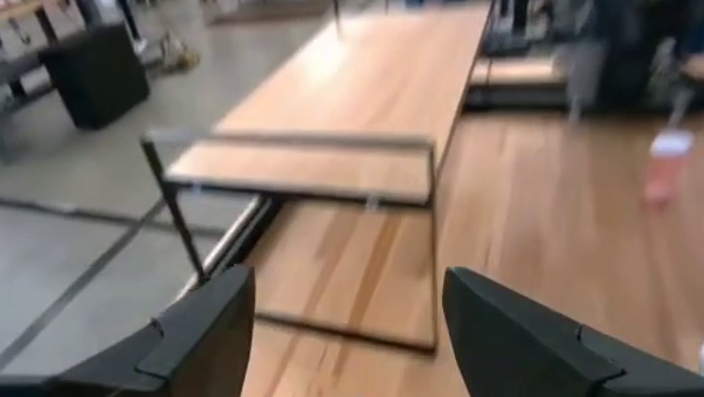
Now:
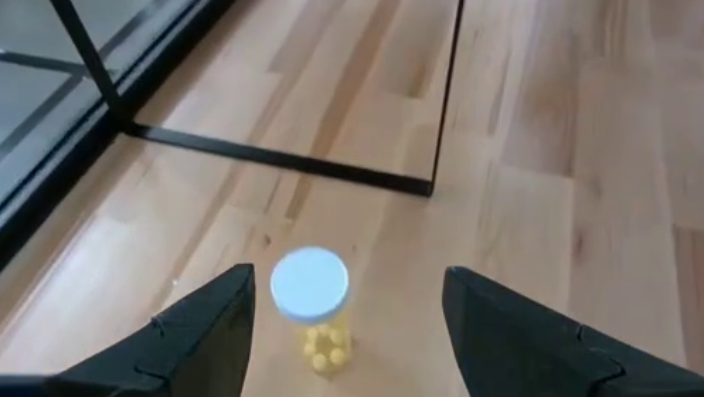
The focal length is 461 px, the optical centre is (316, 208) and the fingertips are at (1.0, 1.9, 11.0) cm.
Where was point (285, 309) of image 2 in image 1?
out of view
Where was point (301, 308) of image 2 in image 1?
out of view
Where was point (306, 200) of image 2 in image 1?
[346, 362]
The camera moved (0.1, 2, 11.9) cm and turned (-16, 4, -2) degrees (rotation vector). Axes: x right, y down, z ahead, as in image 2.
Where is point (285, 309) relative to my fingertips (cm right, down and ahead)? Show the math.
Same point in image 1: out of view, so can't triangulate
Depth by eye ~ 14.8 cm
Right of the camera = (x - centre x) * depth / focal length = (285 - 316) * 14.8 / 461 = -1.0 cm
Down from the camera = (y - centre y) * depth / focal length = (309 - 208) * 14.8 / 461 = 3.2 cm
Offset = (right, down, depth) - fingertips = (-1.0, 3.2, 14.8) - (1.0, 1.9, 11.0) = (-2.0, 1.3, 3.8) cm
Would closing now pinch that exact spot? no
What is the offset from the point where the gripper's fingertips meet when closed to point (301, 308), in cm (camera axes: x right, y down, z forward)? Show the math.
Same point in image 1: out of view, so can't triangulate
Depth by eye ~ 14.8 cm
Right of the camera = (x - centre x) * depth / focal length = (301 - 316) * 14.8 / 461 = -0.5 cm
Down from the camera = (y - centre y) * depth / focal length = (308 - 208) * 14.8 / 461 = 3.2 cm
Offset = (right, down, depth) - fingertips = (-0.5, 3.2, 14.8) - (1.0, 1.9, 11.0) = (-1.5, 1.3, 3.8) cm
Would closing now pinch that exact spot? no
